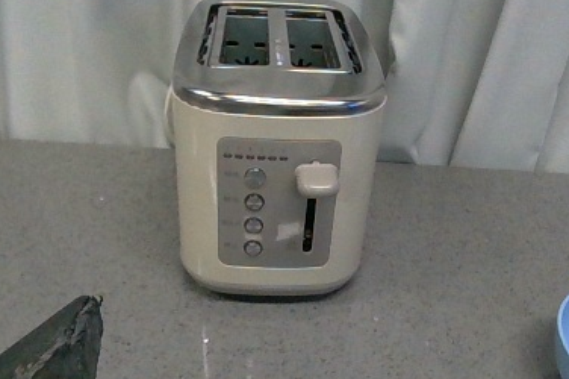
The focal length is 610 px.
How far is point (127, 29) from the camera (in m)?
0.639
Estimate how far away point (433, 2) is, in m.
0.583
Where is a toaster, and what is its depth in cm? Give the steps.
Location: (276, 99)
Edges: (176, 145), (377, 145)
Apparent size = 377 - 176 = 201 px
Actual size ≈ 14.1 cm
Depth = focal length * actual size / apparent size = 610 * 14.1 / 201 = 42.8 cm
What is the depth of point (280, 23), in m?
0.514
